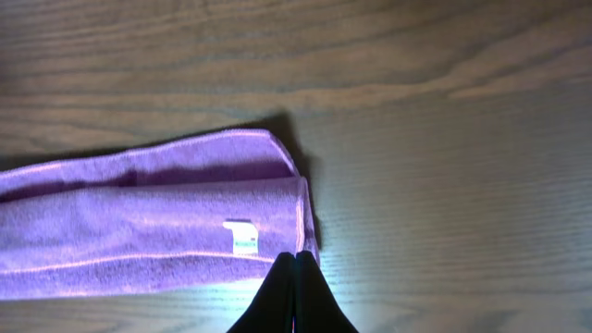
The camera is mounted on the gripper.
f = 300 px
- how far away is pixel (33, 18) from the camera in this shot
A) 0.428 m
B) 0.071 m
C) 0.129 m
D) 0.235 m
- D) 0.235 m
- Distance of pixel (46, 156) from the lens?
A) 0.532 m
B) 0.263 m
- B) 0.263 m
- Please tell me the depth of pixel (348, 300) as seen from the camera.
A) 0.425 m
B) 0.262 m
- B) 0.262 m
